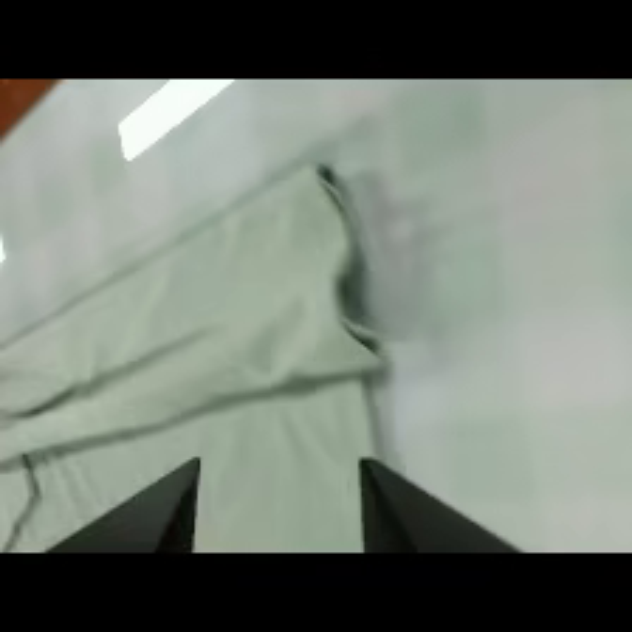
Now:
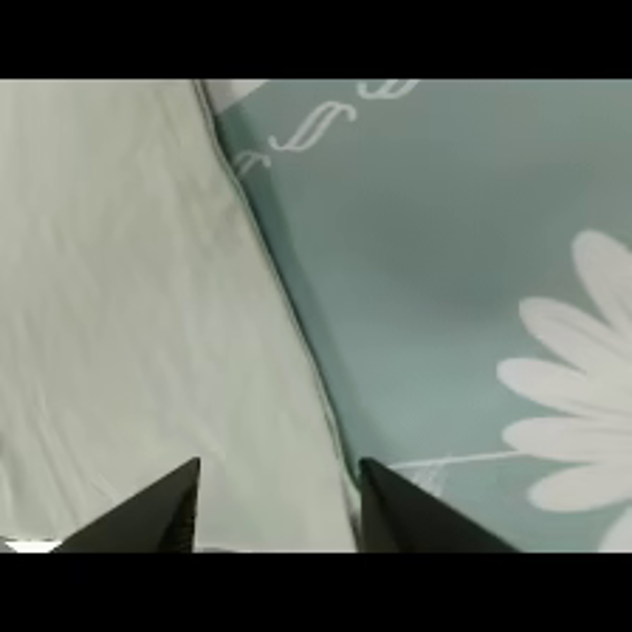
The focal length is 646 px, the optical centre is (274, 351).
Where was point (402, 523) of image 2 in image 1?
on the gripper
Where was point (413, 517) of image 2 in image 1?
on the gripper
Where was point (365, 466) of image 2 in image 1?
on the gripper
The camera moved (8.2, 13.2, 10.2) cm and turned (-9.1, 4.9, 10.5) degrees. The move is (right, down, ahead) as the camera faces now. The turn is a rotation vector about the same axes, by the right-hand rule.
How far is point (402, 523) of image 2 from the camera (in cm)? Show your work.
Match in image 1: it moves with the camera, so can't triangulate
Depth ~ 15.4 cm
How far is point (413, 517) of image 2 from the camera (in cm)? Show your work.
Match in image 1: it moves with the camera, so can't triangulate
Depth ~ 15.0 cm
